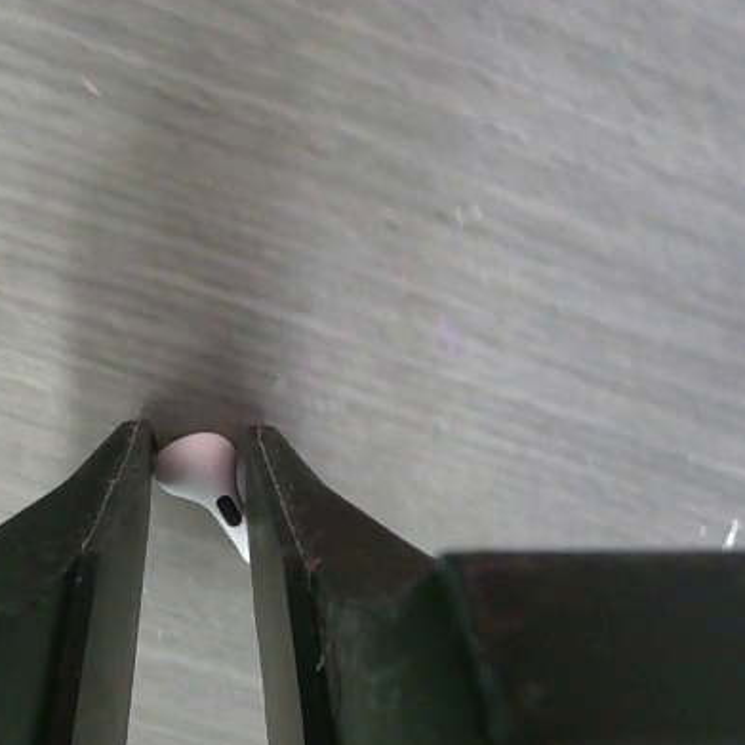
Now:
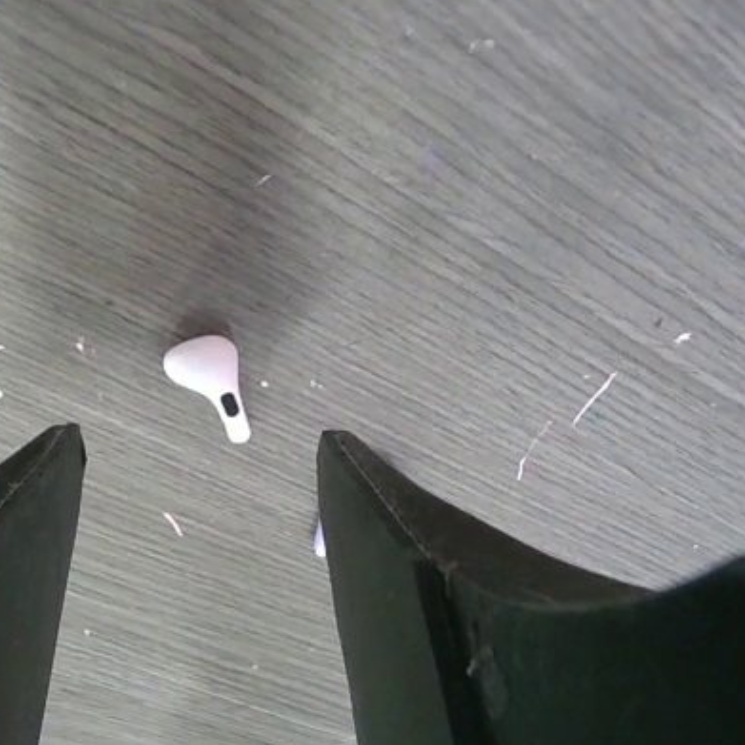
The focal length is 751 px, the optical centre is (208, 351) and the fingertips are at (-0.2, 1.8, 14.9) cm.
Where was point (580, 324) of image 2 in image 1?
[674, 474]
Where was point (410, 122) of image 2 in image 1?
[417, 303]
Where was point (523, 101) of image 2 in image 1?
[528, 258]
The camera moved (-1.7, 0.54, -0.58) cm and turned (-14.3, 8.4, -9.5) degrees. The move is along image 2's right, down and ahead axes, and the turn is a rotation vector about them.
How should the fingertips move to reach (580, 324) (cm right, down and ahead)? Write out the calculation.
In image 1: (674, 474)
Lens distortion: small
With the camera's turn undone = (674, 474) rotated by (14.3, -8.4, 9.5) degrees = (517, 344)
Shift in x = 517 − 580 = -63 px
Pixels from centre = 517 − 208 = 309 px
Depth = (focal length × move right − pixels from centre × move ahead) / shift = (751 × (-1.7) − 309 × (-0.58)) / (-63) = (-1276.7 − (-179.22)) / (-63) = -1097.48 / (-63) = 17.4 cm
Right of the camera = (x − centre x) × depth / focal length = (580 − 208) × 17.4 / 751 = 8.6 cm
Down from the camera = (y − centre y) × depth / focal length = (324 − 351) × 17.4 / 751 = -0.6 cm
From the fingertips = (right, down, depth) − fingertips = (8.6, -0.6, 17.4) − (-0.2, 1.8, 14.9) = (8.8, -2.4, 2.5) cm
Would the fingertips close on that exact spot? no
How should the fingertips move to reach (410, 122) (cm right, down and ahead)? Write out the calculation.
In image 1: (417, 303)
Lens distortion: small
With the camera's turn undone = (417, 303) rotated by (14.3, -8.4, 9.5) degrees = (329, 140)
Shift in x = 329 − 410 = -81 px
Pixels from centre = 329 − 208 = 121 px
Depth = (focal length × move right − pixels from centre × move ahead) / shift = (751 × (-1.7) − 121 × (-0.58)) / (-81) = (-1276.7 − (-70.18)) / (-81) = -1206.52 / (-81) = 14.9 cm
Right of the camera = (x − centre x) × depth / focal length = (410 − 208) × 14.9 / 751 = 4.0 cm
Down from the camera = (y − centre y) × depth / focal length = (122 − 351) × 14.9 / 751 = -4.5 cm
From the fingertips = (right, down, depth) − fingertips = (4.0, -4.5, 14.9) − (-0.2, 1.8, 14.9) = (4.2, -6.3, 0.0) cm
Would the fingertips close on that exact spot? no
